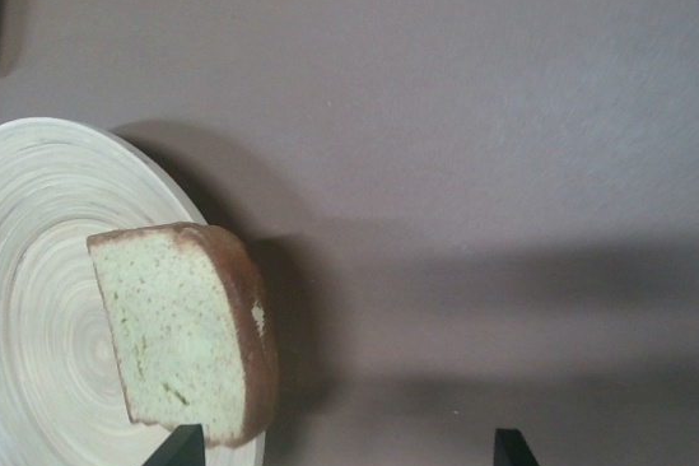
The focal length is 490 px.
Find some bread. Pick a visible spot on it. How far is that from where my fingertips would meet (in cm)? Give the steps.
Where the fingertips would meet: at (354, 441), depth ≈ 16.4 cm
Bread: at (186, 336), depth ≈ 23.6 cm
Forward = object depth − fingertip depth = 23.6 − 16.4 = 7.2 cm
Right of the fingertips ≈ -8.6 cm
Down from the fingertips ≈ -2.4 cm
Distance = √(forward² + right² + down²) = √(7.2² + (-8.6)² + (-2.4)²) = 11.5 cm
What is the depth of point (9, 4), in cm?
33.6
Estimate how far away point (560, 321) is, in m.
0.22
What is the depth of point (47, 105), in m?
0.33
